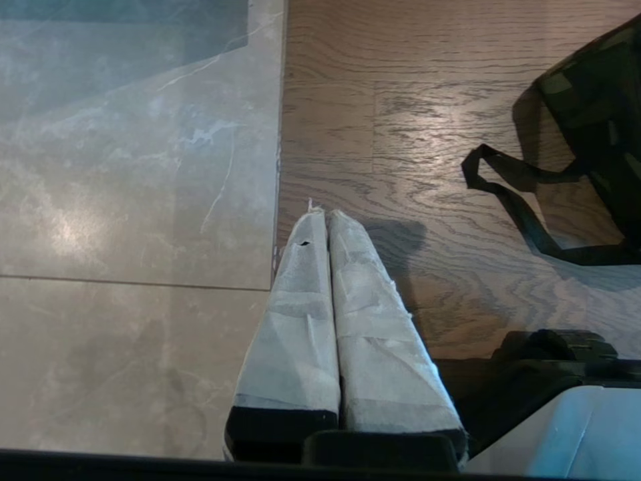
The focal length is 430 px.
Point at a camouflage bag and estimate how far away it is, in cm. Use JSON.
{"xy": [627, 92], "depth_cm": 44.6}
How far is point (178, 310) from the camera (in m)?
0.590
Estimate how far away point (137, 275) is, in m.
0.592
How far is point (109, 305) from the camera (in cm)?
59.2
